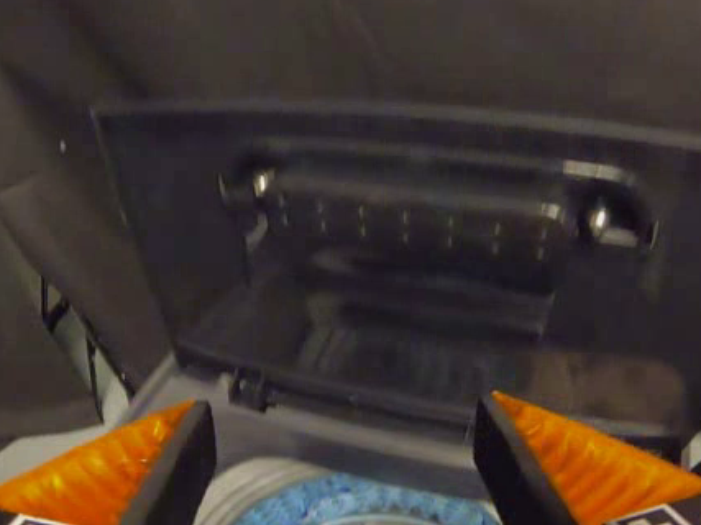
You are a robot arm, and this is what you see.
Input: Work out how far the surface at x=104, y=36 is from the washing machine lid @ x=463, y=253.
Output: 584 mm
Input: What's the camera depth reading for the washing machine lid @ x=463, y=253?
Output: 237 mm
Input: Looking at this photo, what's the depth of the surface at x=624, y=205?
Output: 199 mm
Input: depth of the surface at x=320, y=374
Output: 356 mm
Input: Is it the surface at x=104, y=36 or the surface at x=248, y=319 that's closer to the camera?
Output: the surface at x=248, y=319
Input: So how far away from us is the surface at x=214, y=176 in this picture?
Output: 260 mm
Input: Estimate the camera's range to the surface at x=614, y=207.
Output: 201 mm
